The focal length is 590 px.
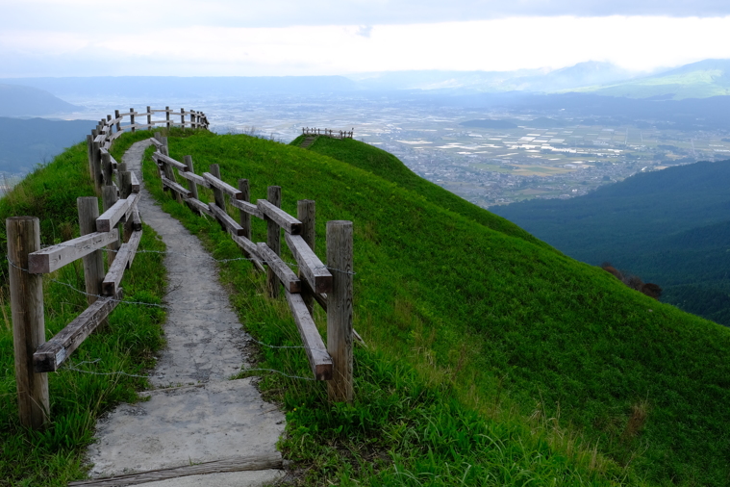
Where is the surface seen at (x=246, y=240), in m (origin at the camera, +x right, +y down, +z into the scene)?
(-2.00, -0.05, 10.04)

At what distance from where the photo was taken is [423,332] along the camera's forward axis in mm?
14081

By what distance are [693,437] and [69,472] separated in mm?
15399

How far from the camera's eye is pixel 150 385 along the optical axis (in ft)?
20.8

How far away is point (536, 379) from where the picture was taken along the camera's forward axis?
1508 cm

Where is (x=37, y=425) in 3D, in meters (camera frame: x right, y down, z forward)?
(-2.77, 1.54, 4.93)

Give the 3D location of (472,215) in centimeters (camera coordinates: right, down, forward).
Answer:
(650, -170, 3605)

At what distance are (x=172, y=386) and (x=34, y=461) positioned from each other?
1.81 metres

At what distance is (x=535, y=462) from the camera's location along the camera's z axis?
4592 millimetres

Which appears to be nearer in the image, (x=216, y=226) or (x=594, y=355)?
(x=216, y=226)

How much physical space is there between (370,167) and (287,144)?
908 cm

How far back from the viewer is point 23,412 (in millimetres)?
4896

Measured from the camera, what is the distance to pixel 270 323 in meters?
7.68

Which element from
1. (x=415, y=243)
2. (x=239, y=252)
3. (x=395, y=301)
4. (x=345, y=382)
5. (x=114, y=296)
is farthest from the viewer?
(x=415, y=243)

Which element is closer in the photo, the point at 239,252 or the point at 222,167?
the point at 239,252

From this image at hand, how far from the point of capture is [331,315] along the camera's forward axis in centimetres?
531

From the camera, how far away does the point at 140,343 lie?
23.5 ft

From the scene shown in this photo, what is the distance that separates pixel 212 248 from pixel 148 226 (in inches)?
89.8

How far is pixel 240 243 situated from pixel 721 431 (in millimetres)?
13637

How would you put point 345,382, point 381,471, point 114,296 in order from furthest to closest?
point 114,296, point 345,382, point 381,471

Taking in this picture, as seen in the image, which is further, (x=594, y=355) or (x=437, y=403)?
(x=594, y=355)

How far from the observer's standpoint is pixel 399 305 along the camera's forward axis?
14.9 metres

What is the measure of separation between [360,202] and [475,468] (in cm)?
1857
